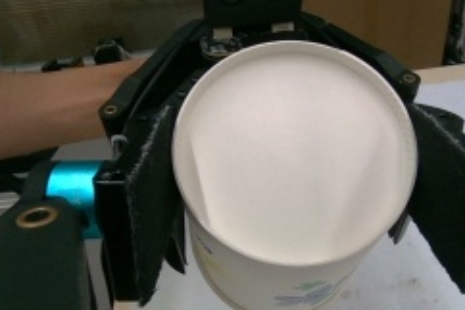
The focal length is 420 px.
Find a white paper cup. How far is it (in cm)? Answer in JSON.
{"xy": [294, 139], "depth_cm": 9.3}
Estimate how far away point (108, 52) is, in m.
2.21
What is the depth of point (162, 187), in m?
0.09
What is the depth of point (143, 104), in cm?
17.6
